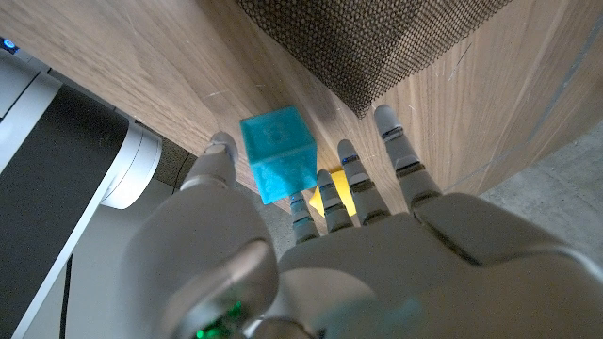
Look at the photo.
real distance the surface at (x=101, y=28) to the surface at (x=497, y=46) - 36.8 cm
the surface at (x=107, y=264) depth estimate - 100.3 cm
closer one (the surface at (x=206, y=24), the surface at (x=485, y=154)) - the surface at (x=206, y=24)
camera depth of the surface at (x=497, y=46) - 24.0 cm
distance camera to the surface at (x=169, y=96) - 15.7 cm
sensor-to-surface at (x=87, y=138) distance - 33.8 cm
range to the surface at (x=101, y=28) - 12.0 cm
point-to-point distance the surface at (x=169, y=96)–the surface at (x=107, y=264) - 125.3 cm
